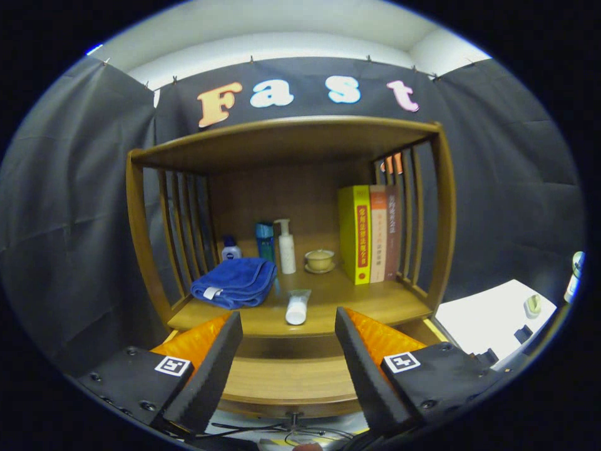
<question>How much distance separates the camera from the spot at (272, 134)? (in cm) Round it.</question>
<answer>30 cm.</answer>
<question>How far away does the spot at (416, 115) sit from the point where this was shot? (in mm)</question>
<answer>737 mm.</answer>
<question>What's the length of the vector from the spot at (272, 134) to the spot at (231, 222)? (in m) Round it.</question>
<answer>0.39 m.</answer>
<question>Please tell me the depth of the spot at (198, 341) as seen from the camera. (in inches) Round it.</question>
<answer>3 in.</answer>
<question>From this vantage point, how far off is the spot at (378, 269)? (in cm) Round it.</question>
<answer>47 cm.</answer>
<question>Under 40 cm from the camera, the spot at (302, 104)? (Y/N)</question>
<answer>N.</answer>
